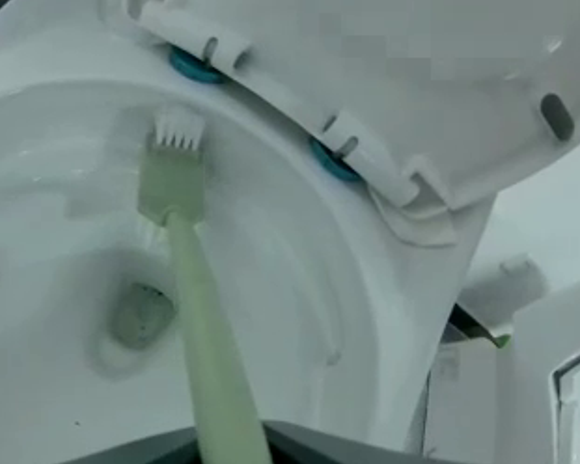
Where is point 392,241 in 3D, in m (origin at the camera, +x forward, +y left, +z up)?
(0.229, -0.083, -0.006)

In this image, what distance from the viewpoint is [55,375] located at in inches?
5.94

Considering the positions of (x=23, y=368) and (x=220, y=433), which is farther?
(x=23, y=368)

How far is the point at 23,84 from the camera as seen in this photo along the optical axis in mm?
117

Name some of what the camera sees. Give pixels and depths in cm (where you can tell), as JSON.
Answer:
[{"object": "drain", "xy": [137, 315], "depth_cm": 29.2}, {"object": "toilet brush", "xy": [206, 354]}]

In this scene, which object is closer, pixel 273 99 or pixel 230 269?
pixel 273 99

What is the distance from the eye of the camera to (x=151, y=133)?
0.181 m

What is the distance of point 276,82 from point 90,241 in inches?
7.87

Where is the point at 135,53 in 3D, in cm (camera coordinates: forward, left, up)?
(18.0, 10.8, 14.0)

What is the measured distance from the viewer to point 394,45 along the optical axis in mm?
164

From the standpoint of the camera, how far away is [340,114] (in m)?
0.199

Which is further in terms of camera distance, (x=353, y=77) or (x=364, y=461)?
(x=353, y=77)

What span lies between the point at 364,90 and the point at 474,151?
87mm

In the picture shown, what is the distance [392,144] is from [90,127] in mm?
214

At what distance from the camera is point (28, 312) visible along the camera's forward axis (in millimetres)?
149

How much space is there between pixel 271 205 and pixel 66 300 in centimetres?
19.7

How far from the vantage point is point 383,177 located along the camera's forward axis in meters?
0.212

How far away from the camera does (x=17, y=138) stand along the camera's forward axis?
0.133m
